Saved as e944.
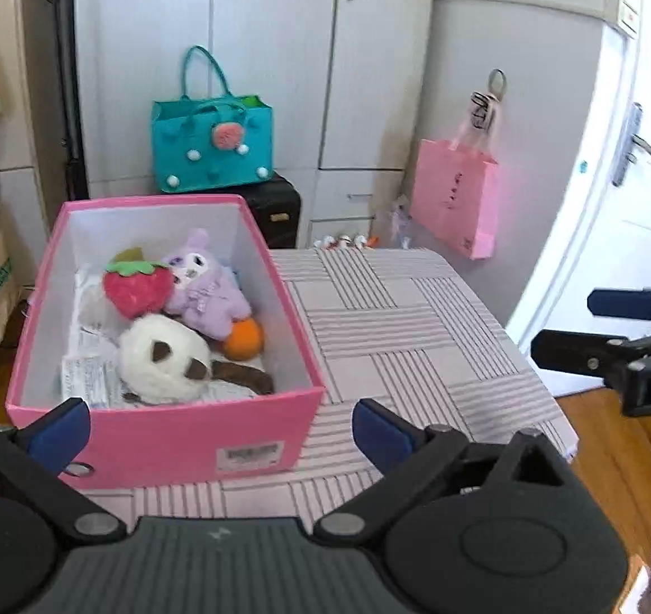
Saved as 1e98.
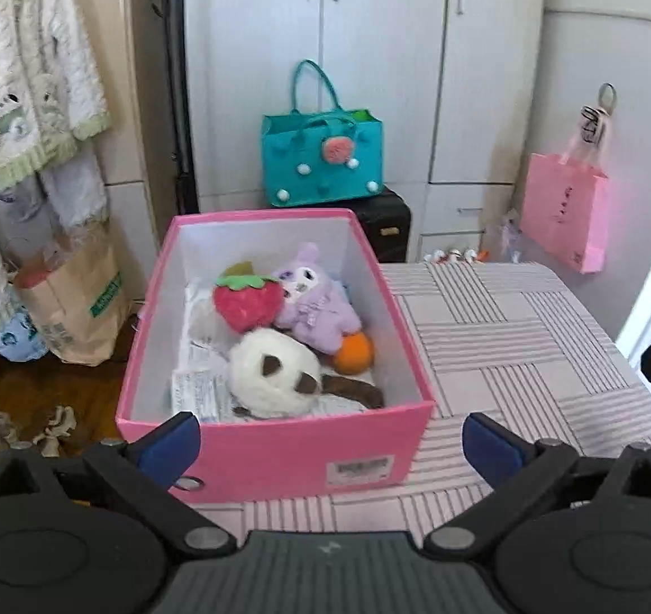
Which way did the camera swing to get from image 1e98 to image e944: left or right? Right.
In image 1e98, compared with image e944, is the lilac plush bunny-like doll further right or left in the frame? Right.
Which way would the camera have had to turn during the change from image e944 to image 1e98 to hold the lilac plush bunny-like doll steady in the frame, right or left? Right.
